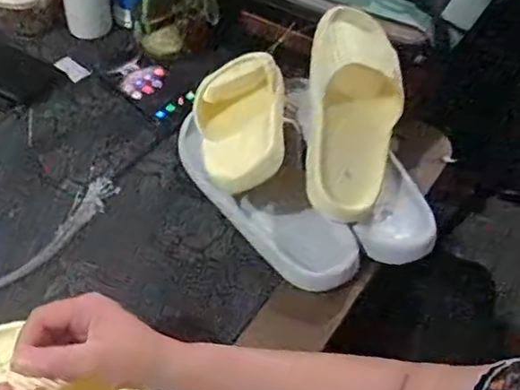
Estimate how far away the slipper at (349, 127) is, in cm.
62.5
